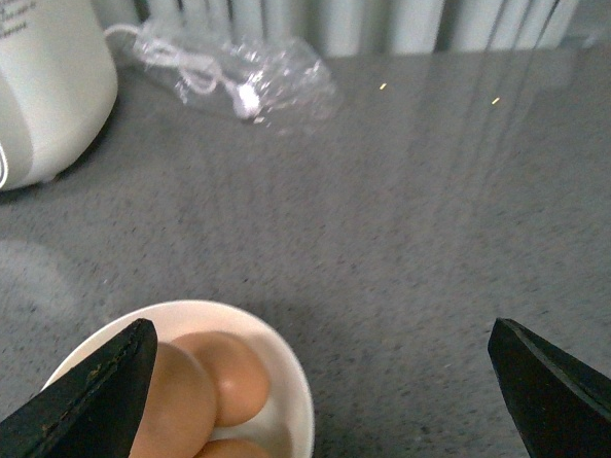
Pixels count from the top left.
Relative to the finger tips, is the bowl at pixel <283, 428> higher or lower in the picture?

lower

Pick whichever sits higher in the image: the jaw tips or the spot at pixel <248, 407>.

the jaw tips

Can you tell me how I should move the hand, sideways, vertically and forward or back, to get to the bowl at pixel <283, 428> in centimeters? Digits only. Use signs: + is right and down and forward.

(-0.8, +9.4, +3.9)

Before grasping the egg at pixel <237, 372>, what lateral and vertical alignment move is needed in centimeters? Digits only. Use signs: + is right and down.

(-2.9, +7.5)

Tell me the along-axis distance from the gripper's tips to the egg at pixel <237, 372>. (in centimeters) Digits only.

5.5

